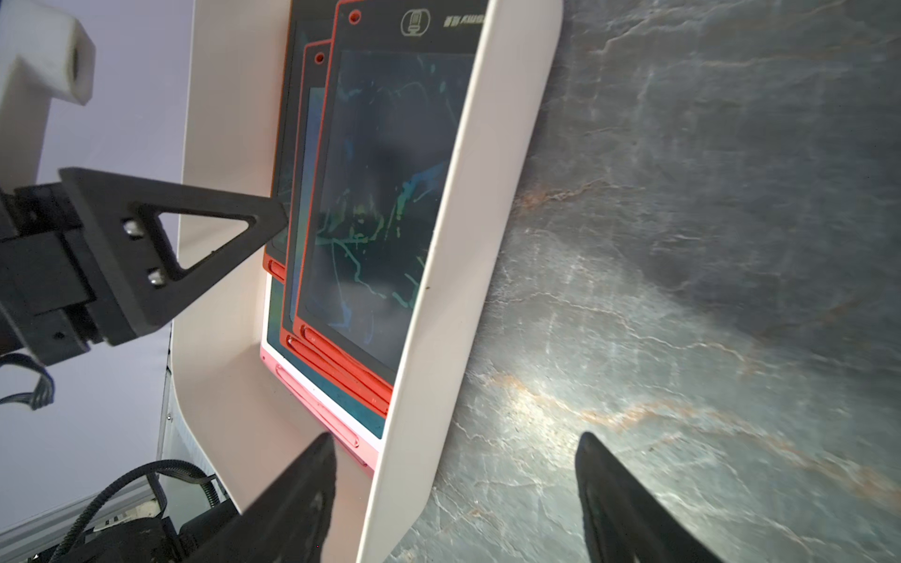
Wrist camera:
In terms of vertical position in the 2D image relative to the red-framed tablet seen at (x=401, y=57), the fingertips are further down.
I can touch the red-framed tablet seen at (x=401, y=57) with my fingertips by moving 0.031 m to the left, 0.111 m up and 0.152 m forward.
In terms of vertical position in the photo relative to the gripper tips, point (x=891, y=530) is further down.
